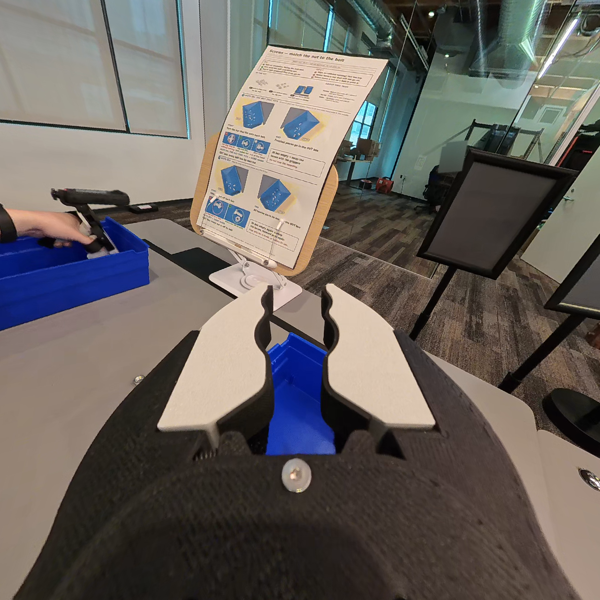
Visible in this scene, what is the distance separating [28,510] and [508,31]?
647.7cm

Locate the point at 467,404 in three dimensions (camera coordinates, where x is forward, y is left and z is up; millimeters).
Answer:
(68, -45, -28)

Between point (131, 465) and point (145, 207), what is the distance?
11.245 feet

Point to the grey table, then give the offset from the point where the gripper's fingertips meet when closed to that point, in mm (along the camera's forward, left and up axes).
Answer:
(81, 373), offset (260, 351, -125)

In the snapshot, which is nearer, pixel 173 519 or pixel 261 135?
pixel 173 519

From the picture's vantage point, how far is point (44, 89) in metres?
2.050

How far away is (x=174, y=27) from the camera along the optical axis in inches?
101.41

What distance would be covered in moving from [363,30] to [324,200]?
6.535 m

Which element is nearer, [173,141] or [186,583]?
[186,583]

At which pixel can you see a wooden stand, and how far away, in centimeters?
(329, 187), 47.0 centimeters

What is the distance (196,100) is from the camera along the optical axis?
2.980 metres

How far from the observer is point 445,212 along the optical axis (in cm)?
73.7

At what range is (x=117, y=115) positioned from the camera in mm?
2498

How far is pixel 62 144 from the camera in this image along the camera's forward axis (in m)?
2.217

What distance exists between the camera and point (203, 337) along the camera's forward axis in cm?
9.1

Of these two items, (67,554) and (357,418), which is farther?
(357,418)

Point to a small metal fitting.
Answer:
(139, 379)

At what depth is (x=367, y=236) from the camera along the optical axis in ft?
11.589

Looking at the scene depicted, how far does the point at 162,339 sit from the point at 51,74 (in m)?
3.029

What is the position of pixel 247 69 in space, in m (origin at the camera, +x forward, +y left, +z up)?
(2.965, 0.620, 2.714)
